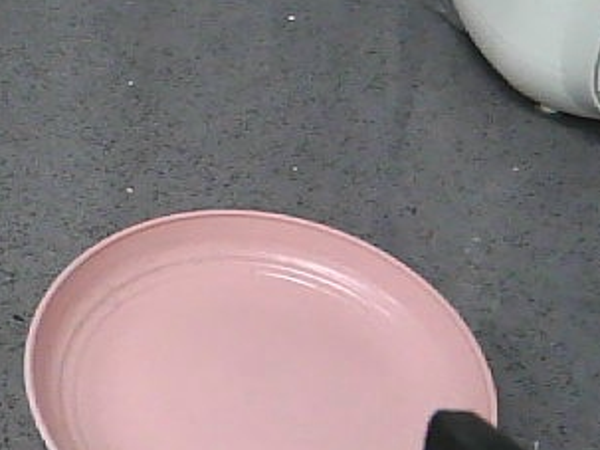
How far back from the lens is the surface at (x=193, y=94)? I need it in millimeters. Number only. 621
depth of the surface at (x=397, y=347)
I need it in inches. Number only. 18.0
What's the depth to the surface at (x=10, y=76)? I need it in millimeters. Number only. 607
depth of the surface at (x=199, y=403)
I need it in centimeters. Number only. 41.9
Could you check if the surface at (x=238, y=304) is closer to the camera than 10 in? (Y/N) N.
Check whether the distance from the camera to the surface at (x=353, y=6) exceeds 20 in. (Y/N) Y.
